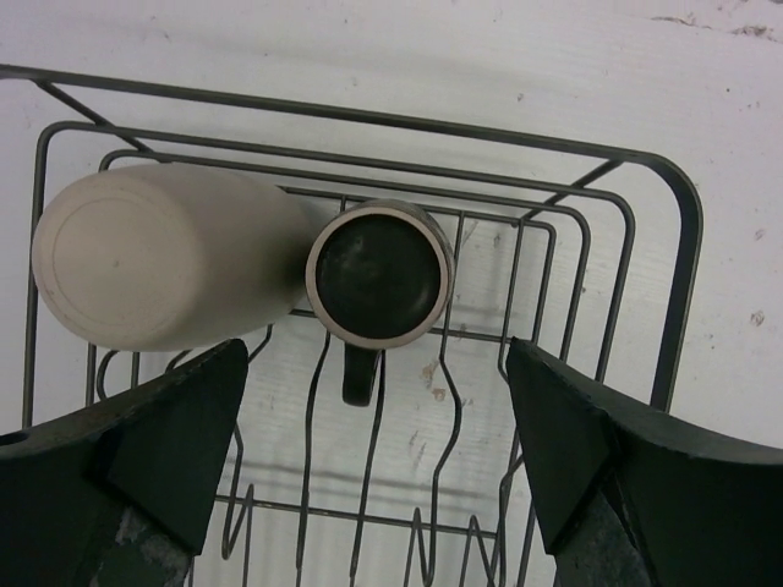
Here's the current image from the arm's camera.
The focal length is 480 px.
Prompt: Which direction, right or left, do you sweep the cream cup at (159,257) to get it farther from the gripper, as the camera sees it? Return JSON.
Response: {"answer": "left"}

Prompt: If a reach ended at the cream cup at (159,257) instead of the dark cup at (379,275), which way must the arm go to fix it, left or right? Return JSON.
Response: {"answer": "right"}

